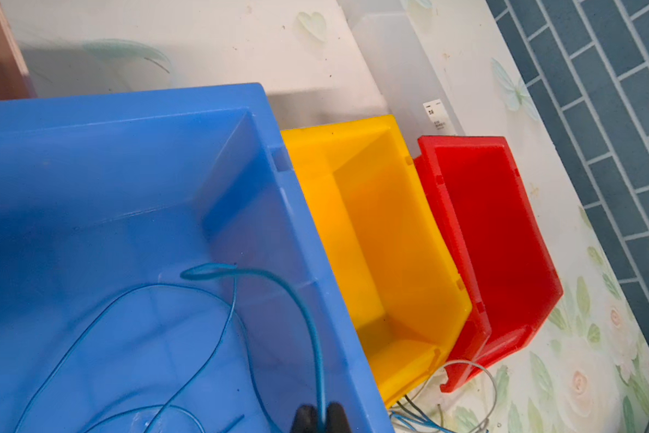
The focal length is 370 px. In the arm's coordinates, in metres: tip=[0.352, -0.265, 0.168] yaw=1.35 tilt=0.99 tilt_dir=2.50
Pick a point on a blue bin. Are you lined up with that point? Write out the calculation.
Blue bin: at (149, 99)
Going straight down, the gripper lands at: (185, 387)
Offset right in the picture ~ -0.052 m
Offset up in the picture ~ 0.099 m
Picture right, in the arm's axes = (cos(yaw), sin(yaw)) = (cos(1.35), sin(1.35)) = (0.219, 0.976)
Picture up, in the arm's axes = (-sin(yaw), cos(yaw)) = (-0.976, 0.219)
Move = offset right * picture right + offset up * picture up = -0.052 * (0.219, 0.976) + 0.099 * (-0.976, 0.219) = (-0.108, -0.029) m
Target = tip + move = (0.352, -0.265) + (-0.108, -0.029) = (0.244, -0.294) m
Distance to move = sqrt((-0.108)**2 + (-0.029)**2) = 0.112 m
Lined up (within 0.02 m)? 0.112 >= 0.02, so no
